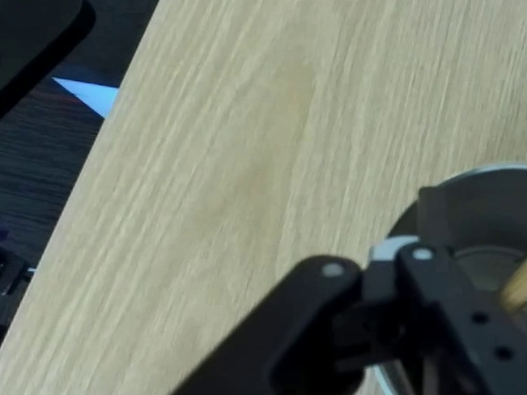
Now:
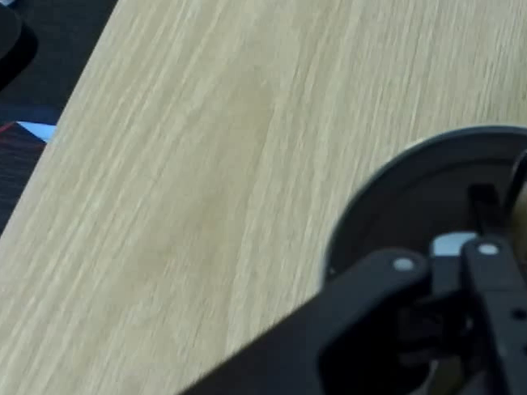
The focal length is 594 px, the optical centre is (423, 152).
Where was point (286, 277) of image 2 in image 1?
[327, 239]
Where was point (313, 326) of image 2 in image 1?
on the gripper
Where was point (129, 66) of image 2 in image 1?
[182, 41]
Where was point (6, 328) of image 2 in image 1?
[80, 273]
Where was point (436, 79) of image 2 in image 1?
[464, 65]
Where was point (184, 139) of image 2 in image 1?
[234, 111]
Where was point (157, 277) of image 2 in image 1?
[212, 234]
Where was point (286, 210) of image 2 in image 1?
[327, 179]
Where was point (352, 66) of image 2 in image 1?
[387, 50]
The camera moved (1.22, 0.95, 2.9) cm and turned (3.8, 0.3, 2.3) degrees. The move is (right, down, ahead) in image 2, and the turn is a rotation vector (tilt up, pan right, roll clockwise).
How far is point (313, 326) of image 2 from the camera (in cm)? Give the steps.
Same point in image 1: it moves with the camera, so can't triangulate
Depth ≈ 10.0 cm
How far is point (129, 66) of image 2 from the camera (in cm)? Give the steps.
Same point in image 1: (182, 41)
Lens distortion: small
Corrected for the turn = (182, 41) rotated by (-3.8, -0.3, -2.3) degrees = (177, 91)
Parallax in x = 177 − 129 = 48 px
Pixels from centre = 177 − 423 = -246 px
Depth = (focal length × move right − pixels from centre × move ahead) ÷ parallax = (594 × 1.22 − (-246) × 2.9) ÷ 48 = (724.68 − (-713.4)) ÷ 48 = 1438.08 ÷ 48 = 30.0 cm
